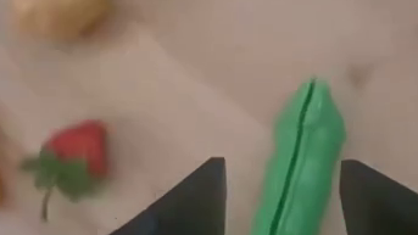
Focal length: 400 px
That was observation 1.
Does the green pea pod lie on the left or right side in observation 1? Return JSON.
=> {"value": "right"}
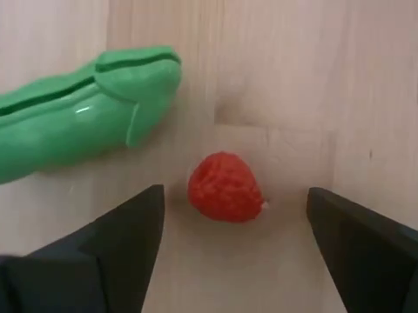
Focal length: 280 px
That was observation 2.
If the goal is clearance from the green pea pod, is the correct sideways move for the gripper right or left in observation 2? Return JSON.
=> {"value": "right"}
